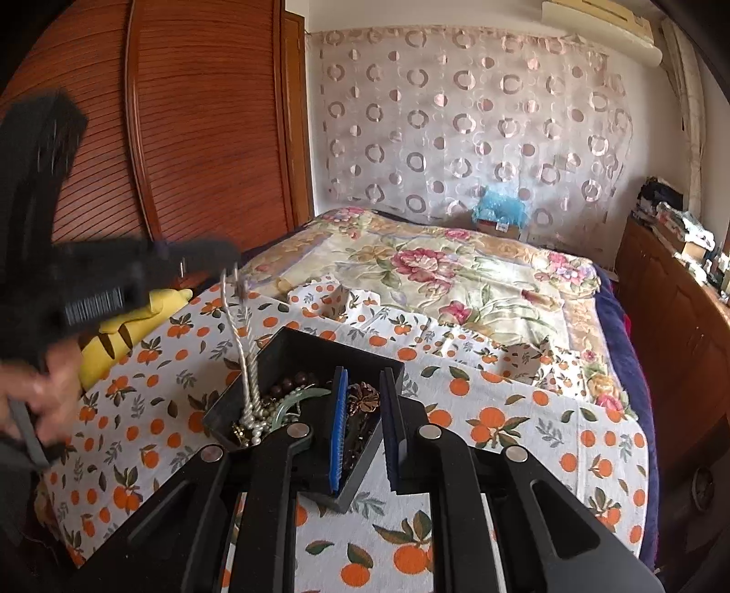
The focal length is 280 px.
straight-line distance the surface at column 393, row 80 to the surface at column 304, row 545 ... 220.0 centimetres
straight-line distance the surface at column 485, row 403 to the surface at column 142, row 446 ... 37.0 centimetres
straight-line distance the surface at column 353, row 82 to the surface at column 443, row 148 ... 83.4 centimetres
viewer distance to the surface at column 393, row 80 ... 146.0 centimetres
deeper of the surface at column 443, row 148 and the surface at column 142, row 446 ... the surface at column 443, row 148
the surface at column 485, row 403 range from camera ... 25.1 centimetres
